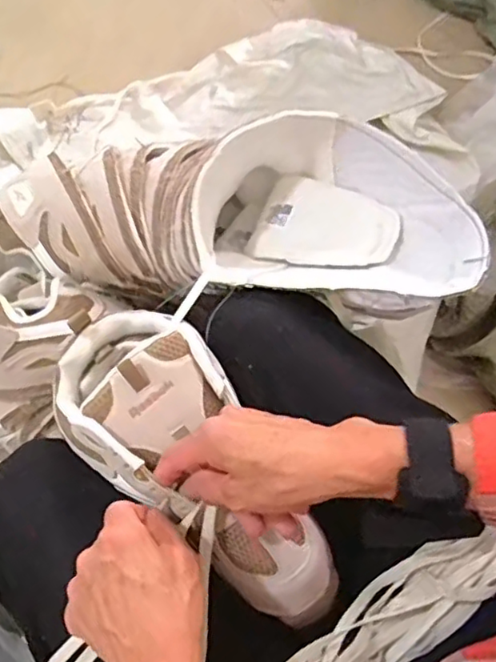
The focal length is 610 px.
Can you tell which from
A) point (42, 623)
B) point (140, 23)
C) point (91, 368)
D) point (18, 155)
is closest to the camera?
point (42, 623)

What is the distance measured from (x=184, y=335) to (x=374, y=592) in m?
0.221

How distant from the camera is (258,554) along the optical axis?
403 mm

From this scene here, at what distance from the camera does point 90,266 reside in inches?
21.09

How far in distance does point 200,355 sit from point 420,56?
0.813 meters

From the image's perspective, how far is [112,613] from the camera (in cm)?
32.1

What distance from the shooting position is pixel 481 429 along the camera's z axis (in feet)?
1.063

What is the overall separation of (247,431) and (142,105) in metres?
0.742

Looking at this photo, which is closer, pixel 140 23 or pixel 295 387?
pixel 295 387

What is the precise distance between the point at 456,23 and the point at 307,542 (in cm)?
96.9

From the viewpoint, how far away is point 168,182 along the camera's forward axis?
0.546 m

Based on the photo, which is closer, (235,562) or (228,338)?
(235,562)

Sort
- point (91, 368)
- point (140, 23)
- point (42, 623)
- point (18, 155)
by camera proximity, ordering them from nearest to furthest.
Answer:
point (42, 623), point (91, 368), point (18, 155), point (140, 23)

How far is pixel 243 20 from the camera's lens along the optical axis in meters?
1.085

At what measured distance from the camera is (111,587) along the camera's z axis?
1.075 ft

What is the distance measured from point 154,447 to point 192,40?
91.9 centimetres

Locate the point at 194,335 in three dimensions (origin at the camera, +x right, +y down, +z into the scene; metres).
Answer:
(-0.038, 0.004, 0.431)

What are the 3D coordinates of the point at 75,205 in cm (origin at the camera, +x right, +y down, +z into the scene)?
(-14.8, -10.7, 52.7)

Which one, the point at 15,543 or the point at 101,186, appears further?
the point at 101,186

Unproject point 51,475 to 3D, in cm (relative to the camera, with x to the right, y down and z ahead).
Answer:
(-14.2, 10.5, 43.4)

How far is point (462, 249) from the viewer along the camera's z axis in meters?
0.489

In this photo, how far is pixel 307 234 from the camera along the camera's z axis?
541 mm

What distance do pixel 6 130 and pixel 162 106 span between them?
9.12 inches
